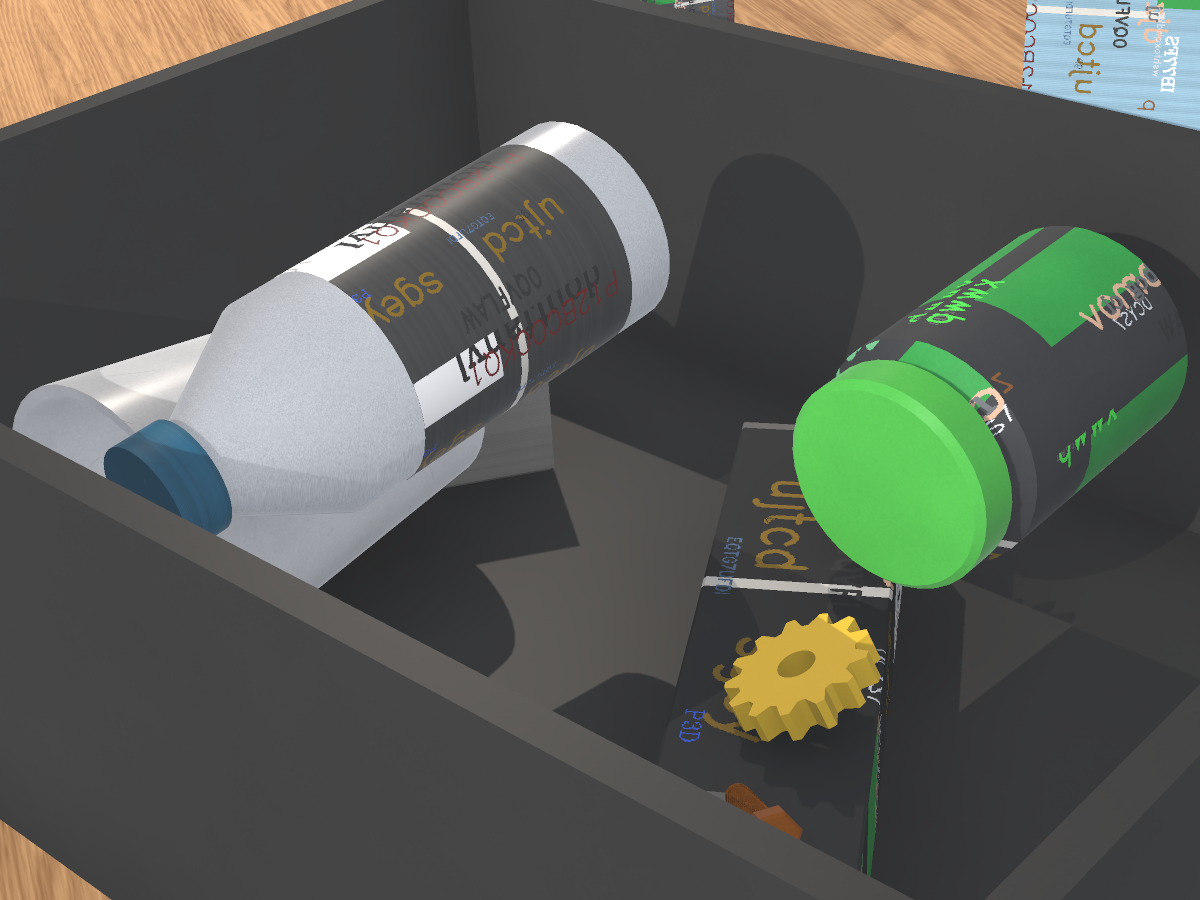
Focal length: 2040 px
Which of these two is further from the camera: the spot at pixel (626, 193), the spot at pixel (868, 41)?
the spot at pixel (868, 41)
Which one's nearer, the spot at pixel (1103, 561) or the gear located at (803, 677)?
the gear located at (803, 677)
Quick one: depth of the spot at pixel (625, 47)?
66.3 centimetres
